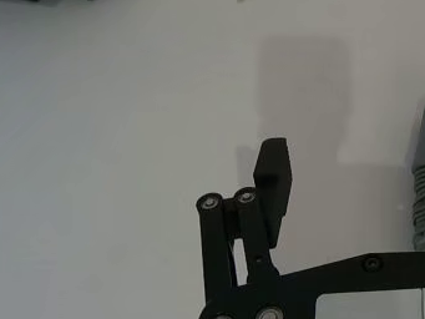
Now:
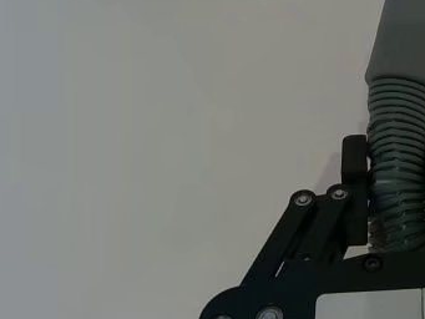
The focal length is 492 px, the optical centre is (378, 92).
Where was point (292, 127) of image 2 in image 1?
hidden
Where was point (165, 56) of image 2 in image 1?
[50, 199]
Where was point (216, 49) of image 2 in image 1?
[106, 168]
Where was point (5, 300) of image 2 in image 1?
out of view
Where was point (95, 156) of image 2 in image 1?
out of view
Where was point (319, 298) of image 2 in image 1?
on the gripper
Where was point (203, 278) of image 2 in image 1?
out of view
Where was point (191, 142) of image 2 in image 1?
[120, 280]
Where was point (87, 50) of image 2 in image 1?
out of view
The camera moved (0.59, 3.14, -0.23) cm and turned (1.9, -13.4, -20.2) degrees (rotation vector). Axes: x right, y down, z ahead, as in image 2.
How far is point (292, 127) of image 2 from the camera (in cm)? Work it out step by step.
Match in image 1: hidden, so can't triangulate
Depth ≈ 25.4 cm
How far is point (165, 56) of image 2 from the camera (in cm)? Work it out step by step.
Match in image 1: (50, 199)
Lens distortion: too large to triangulate
Depth ≈ 26.5 cm
